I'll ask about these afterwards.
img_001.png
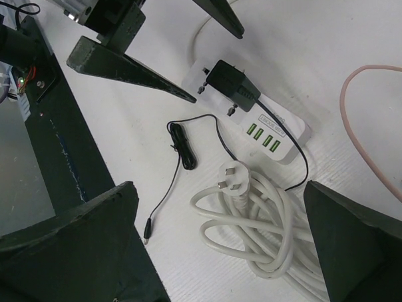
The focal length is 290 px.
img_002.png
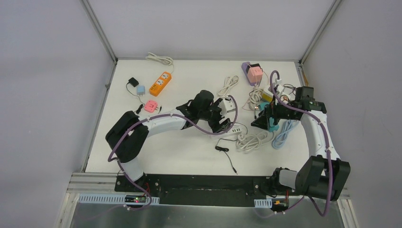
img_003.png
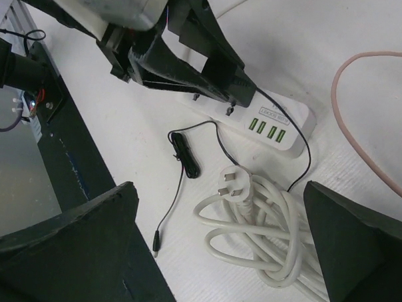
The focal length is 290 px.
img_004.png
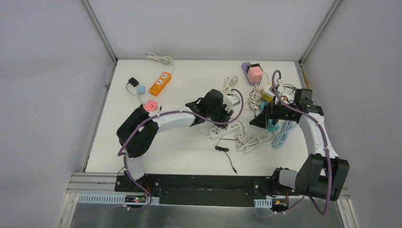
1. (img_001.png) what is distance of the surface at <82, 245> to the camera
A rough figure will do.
9 cm
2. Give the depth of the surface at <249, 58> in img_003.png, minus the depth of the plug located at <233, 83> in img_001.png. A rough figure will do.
7 cm
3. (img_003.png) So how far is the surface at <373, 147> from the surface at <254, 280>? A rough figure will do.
17 cm
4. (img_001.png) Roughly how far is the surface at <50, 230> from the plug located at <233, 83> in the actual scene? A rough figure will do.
21 cm
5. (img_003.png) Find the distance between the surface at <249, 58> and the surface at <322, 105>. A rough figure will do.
11 cm
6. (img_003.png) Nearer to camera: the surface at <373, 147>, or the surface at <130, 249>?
The surface at <373, 147>
